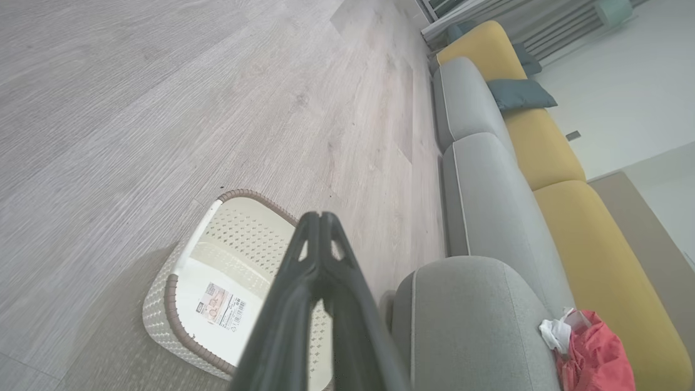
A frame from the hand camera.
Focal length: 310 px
Operator: what is distance of the spot at pixel 574,177 to the camera
Reply in plain English.
Robot: The camera sees the spot at pixel 574,177 at a depth of 2.03 metres.
Operator: How far away does the spot at pixel 382,19 sit from the point where this was shot? Reply in plain English.
Robot: The spot at pixel 382,19 is at a depth of 2.31 metres.
Operator: how far the spot at pixel 506,84 from the spot at pixel 195,176
Reply in plain English.
Robot: As the crow flies, the spot at pixel 506,84 to the spot at pixel 195,176 is 2.92 metres.
Operator: Looking at this photo, what's the depth of the spot at pixel 328,32? Reply in plain English.
Robot: The distance from the camera to the spot at pixel 328,32 is 1.36 metres.
Operator: Say whether the spot at pixel 506,84 is located less than 6.1 metres from the camera that shot this. True or false?
Robot: True.
